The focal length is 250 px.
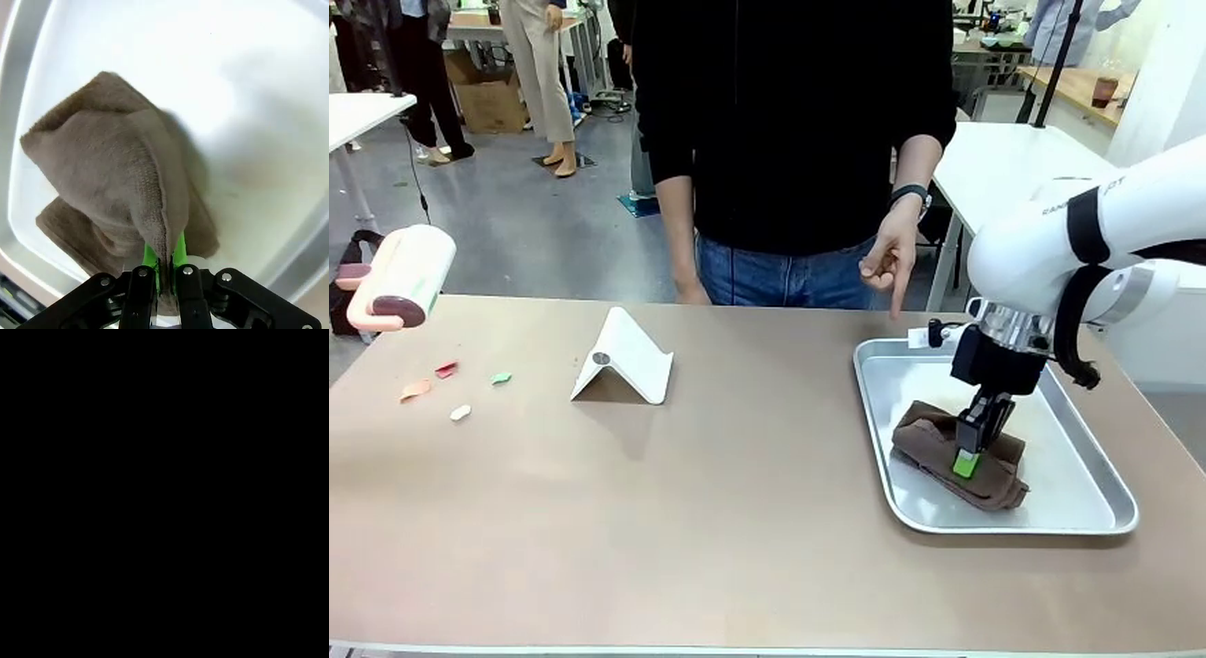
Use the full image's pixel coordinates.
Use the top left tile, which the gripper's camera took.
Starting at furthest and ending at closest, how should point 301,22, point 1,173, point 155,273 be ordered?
point 1,173 > point 301,22 > point 155,273

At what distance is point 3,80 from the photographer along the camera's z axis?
0.165 meters

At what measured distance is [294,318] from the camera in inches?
2.62

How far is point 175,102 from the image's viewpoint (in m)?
0.162

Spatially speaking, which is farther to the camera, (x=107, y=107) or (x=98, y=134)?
(x=107, y=107)

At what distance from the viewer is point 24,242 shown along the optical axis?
249 mm

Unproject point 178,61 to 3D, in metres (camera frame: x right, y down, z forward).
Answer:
(0.009, -0.067, 0.153)

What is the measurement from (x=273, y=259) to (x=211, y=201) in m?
0.074

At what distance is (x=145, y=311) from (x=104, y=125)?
10.6cm

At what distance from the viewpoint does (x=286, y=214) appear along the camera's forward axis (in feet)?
0.547

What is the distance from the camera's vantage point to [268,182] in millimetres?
163

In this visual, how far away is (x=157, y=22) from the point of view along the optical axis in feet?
0.481

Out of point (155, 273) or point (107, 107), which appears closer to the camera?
point (155, 273)

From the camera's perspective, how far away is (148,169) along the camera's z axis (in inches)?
4.84

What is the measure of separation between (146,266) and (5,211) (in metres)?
0.216

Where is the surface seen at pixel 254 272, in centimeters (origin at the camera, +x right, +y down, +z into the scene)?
(7.6, 9.1, 18.9)

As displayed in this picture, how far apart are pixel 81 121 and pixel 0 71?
8.8 centimetres
